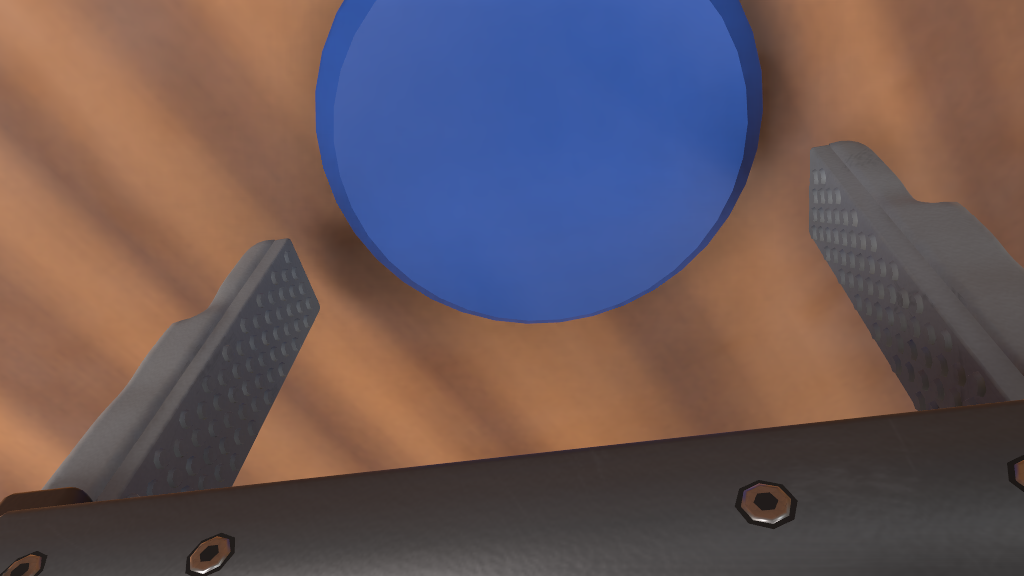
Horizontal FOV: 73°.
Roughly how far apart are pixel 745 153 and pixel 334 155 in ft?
0.265

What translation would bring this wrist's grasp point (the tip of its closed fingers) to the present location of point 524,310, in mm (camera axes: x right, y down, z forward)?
(-4, 17, 3)

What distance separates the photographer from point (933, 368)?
9.5cm

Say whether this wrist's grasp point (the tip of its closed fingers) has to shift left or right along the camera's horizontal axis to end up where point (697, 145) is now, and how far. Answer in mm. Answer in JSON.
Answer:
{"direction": "right", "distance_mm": 30}

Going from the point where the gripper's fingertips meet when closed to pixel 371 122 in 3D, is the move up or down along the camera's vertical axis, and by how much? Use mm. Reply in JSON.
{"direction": "up", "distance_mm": 20}

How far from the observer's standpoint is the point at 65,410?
0.654 ft

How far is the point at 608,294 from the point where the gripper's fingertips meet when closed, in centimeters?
2.0

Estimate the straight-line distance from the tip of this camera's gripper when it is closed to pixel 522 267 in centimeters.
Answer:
0.9

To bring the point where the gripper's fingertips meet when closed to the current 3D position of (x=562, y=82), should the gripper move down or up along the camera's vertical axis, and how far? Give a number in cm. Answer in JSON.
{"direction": "up", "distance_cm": 2.6}

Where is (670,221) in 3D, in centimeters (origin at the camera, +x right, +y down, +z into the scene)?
(3.3, -1.4, 14.4)

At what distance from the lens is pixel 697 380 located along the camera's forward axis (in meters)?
0.196

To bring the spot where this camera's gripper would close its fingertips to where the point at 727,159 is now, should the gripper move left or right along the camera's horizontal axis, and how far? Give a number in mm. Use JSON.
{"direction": "right", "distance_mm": 36}

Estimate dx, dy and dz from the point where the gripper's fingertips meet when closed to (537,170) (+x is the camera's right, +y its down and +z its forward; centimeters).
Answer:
(-0.2, -1.2, -1.4)

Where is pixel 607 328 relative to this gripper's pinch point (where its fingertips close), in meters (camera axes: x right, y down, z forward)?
(0.019, 0.023, 0.035)

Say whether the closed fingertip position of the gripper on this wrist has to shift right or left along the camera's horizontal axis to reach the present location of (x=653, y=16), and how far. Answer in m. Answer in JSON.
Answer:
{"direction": "right", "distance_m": 0.018}

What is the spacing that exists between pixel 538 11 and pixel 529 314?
0.209 feet

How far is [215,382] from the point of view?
12.1cm

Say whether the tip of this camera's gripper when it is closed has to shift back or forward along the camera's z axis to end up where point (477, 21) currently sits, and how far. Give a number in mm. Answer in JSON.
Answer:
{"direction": "back", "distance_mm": 29}

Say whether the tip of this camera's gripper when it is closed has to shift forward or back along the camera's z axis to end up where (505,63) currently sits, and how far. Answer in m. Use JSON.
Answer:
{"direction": "back", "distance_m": 0.025}

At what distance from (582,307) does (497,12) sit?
0.212 ft
